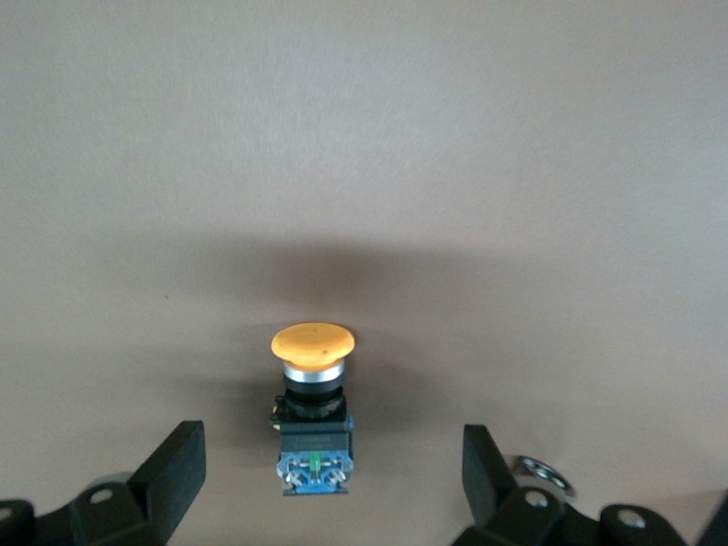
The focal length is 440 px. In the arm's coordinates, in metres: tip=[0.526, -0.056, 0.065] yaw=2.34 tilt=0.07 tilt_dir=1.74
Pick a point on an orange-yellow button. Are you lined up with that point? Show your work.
Orange-yellow button: at (312, 346)
Going straight down, the gripper lands at: (337, 387)
Gap right in the picture ≈ -0.012 m
Gap up in the picture ≈ 0.021 m
Picture right, in the arm's axes = (cos(yaw), sin(yaw)) = (cos(2.34), sin(2.34)) = (-0.696, 0.718)
Picture up, in the arm's axes = (-sin(yaw), cos(yaw)) = (-0.718, -0.696)
Move = gap right × picture right + gap up × picture up = -0.012 × (-0.696, 0.718) + 0.021 × (-0.718, -0.696) = (-0.007, -0.023) m
New position = tip + move = (0.526, -0.056) + (-0.007, -0.023) = (0.519, -0.079) m
Length of the move = √((-0.007)² + (-0.023)²) = 0.024 m
Lined up (within 0.02 m)? 0.024 ≥ 0.02, so no
